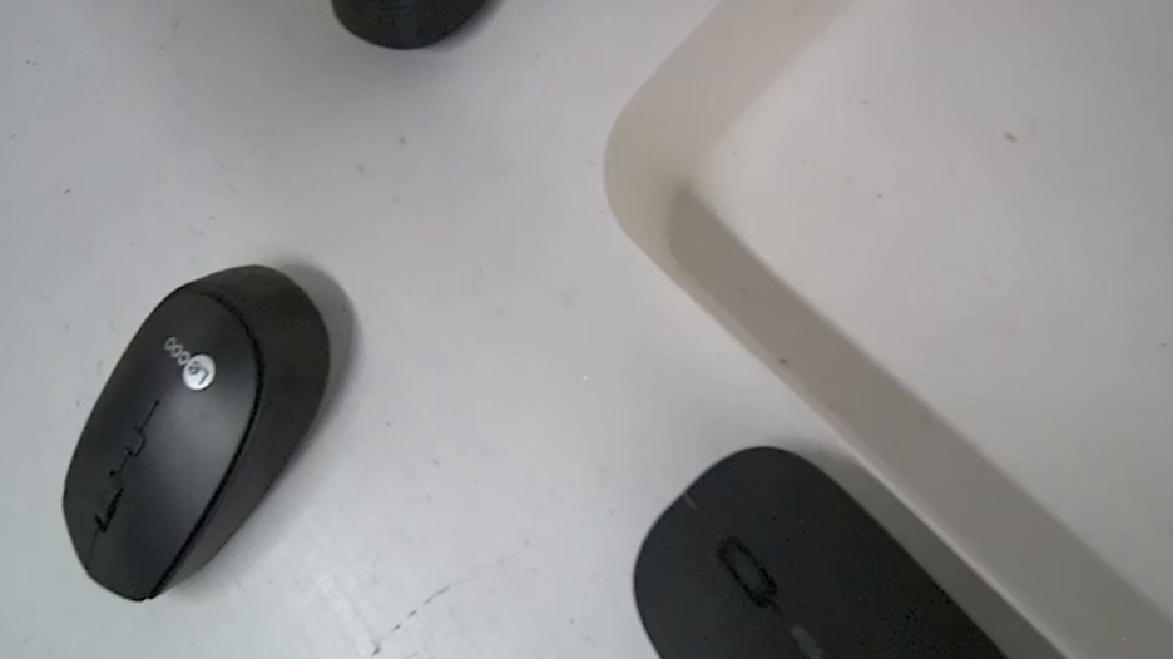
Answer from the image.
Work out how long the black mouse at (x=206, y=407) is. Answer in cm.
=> 9.7 centimetres.
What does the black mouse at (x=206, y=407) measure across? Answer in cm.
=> 5.7 centimetres.
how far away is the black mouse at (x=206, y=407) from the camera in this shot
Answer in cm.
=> 23.5 centimetres.
